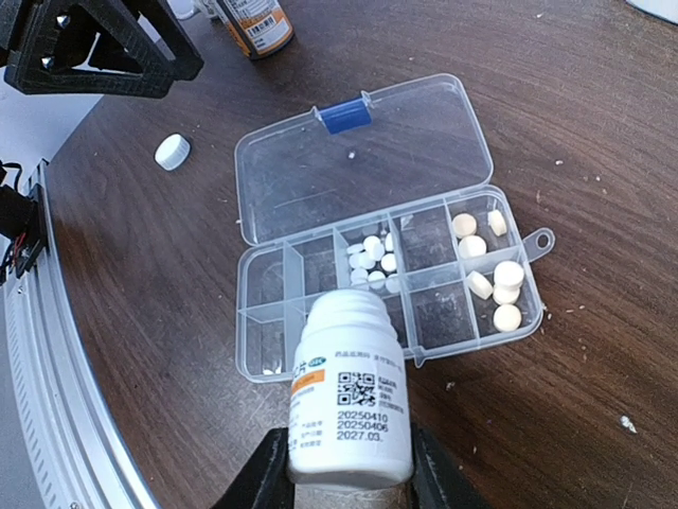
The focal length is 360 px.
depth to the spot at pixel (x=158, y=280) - 0.22 meters
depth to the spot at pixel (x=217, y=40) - 0.37 meters
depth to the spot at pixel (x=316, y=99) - 0.24 meters
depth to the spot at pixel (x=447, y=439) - 0.12 meters
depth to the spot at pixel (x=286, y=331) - 0.16 meters
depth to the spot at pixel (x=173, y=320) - 0.20 meters
